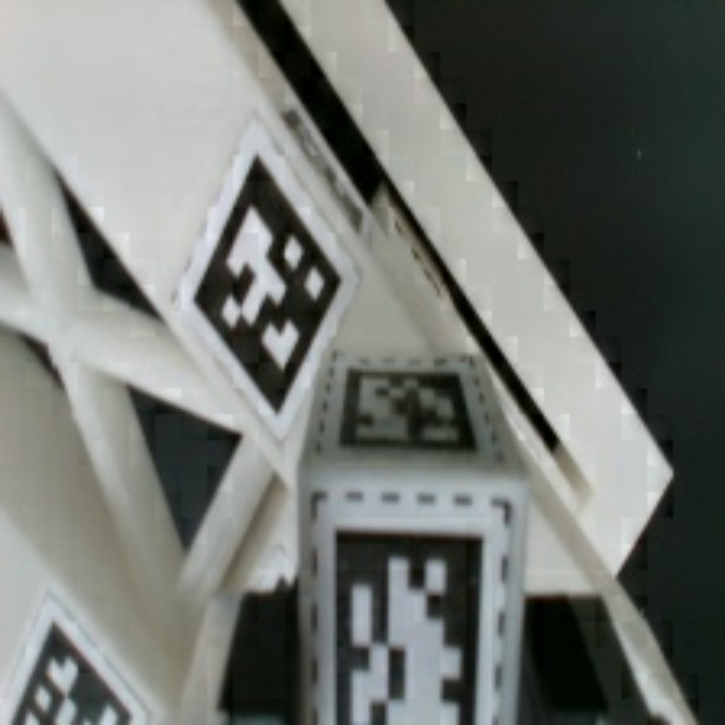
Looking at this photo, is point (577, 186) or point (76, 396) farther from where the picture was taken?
Between point (577, 186) and point (76, 396), the greater distance from the camera belongs to point (577, 186).
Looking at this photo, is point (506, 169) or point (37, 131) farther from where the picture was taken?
Between point (506, 169) and point (37, 131), the greater distance from the camera belongs to point (506, 169).
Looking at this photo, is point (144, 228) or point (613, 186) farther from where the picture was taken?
Between point (144, 228) and point (613, 186), the greater distance from the camera belongs to point (613, 186).
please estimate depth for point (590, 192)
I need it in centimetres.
Seen from the camera, point (590, 192) lies at a depth of 18.4 cm.
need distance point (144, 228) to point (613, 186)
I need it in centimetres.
The actual distance between point (144, 228) and point (613, 186) is close to 15.9 cm.
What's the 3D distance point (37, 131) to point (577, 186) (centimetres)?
Measured in 3D, the distance from point (37, 131) to point (577, 186) is 16.3 cm.
